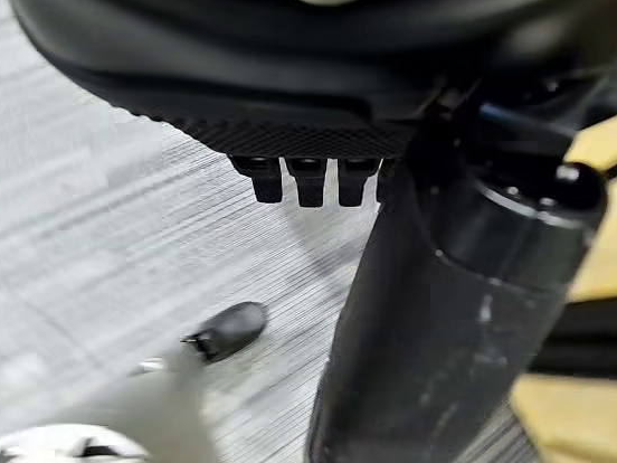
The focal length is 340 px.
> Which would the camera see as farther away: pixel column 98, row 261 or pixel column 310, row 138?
pixel column 98, row 261
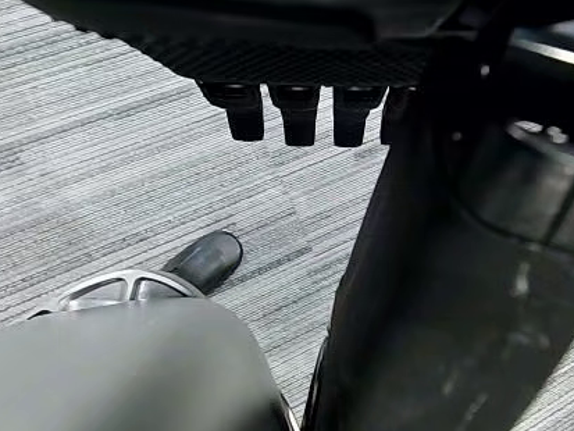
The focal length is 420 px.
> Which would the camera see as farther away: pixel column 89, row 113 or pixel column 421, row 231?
pixel column 89, row 113
